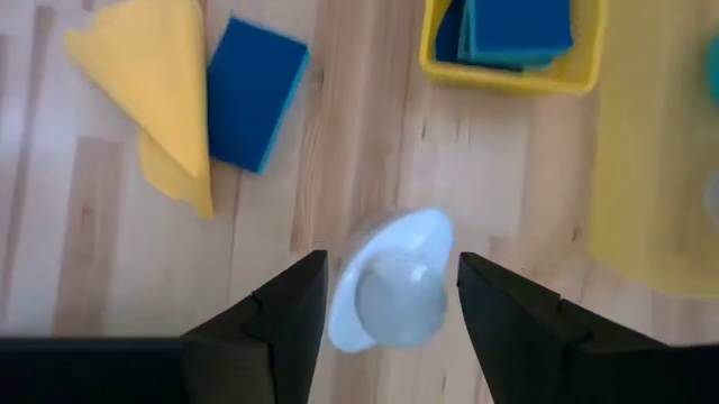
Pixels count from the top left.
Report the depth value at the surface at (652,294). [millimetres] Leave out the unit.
285
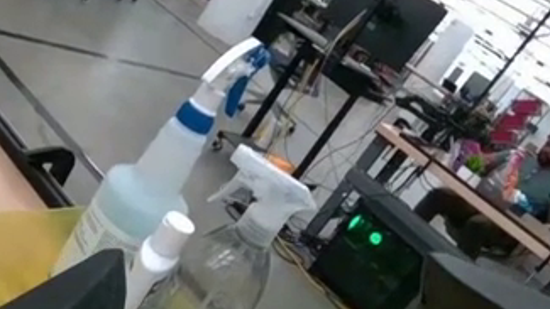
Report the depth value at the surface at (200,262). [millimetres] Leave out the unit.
452
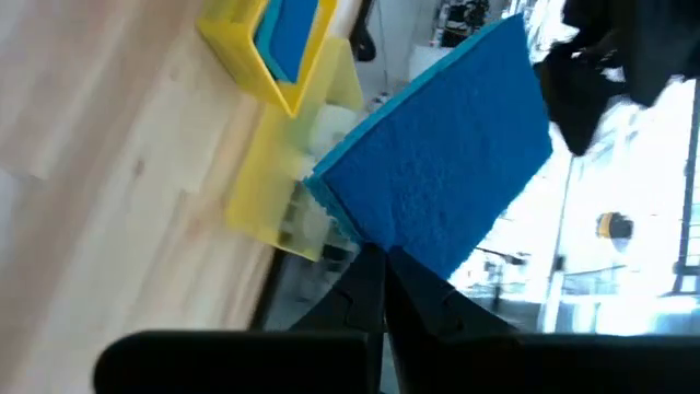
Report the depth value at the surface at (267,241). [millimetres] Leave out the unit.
367
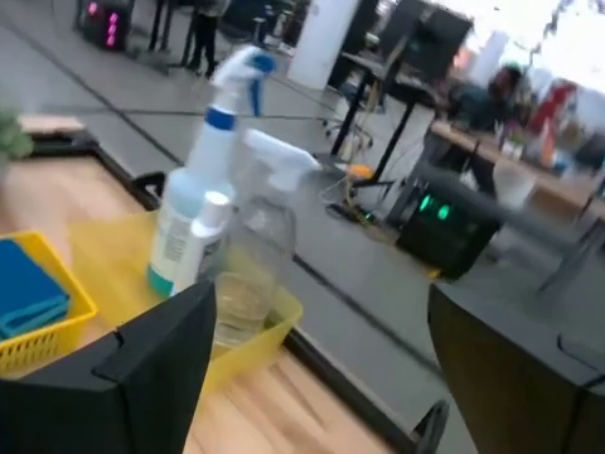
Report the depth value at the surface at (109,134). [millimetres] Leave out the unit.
3007
